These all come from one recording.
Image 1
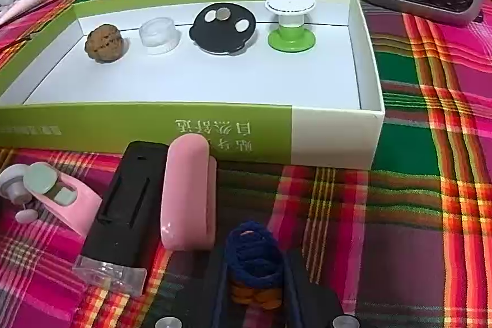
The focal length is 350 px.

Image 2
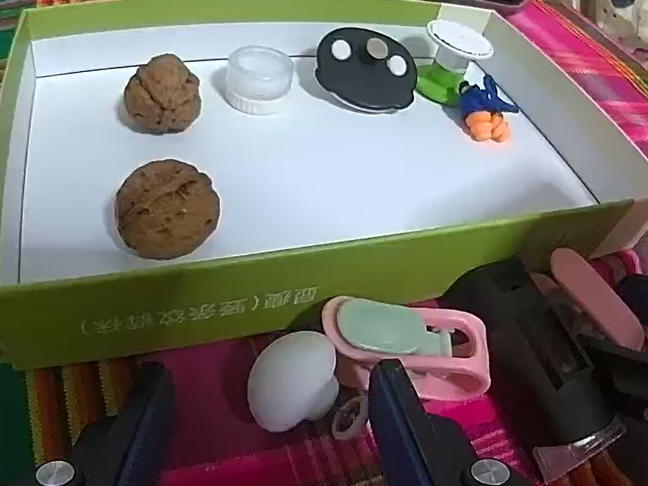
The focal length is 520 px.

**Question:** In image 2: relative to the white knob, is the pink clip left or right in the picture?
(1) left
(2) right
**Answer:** (2)

